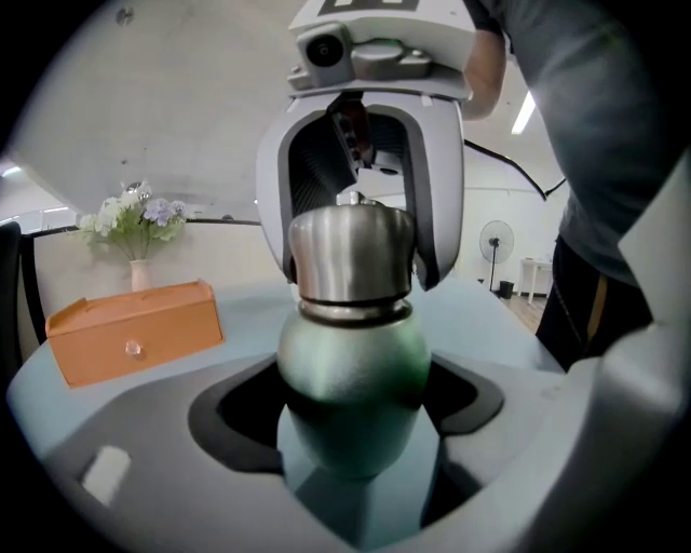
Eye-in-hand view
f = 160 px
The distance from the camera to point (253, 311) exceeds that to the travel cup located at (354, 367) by 266 millimetres.
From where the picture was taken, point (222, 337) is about 201 millimetres away.
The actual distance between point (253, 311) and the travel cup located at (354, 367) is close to 341 millimetres.
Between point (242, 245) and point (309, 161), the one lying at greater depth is point (242, 245).
